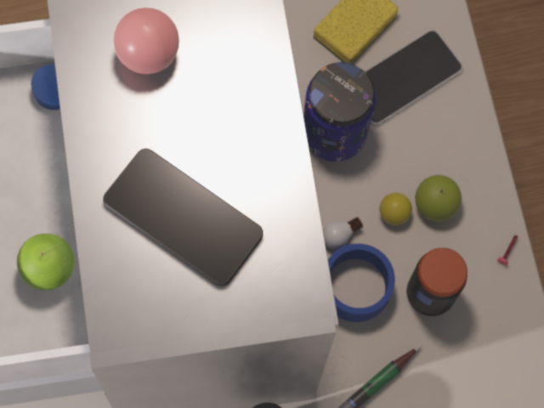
Let me know the depth of the phone near (183, 217). (Unit: meters)
=> 1.37m
Give me the depth of the bolt near (507, 252). (Unit: meters)
=> 1.81m
The point at (306, 132) vs the point at (256, 248), which is nearer the lens?
=> the point at (256, 248)
